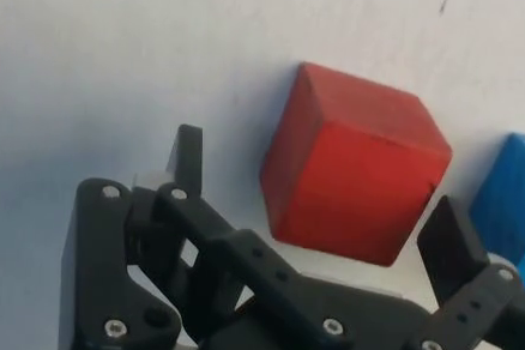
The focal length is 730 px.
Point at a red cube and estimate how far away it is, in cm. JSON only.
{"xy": [358, 156], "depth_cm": 24.1}
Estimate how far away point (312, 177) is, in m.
0.246
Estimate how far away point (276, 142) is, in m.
0.286
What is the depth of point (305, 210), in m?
0.254
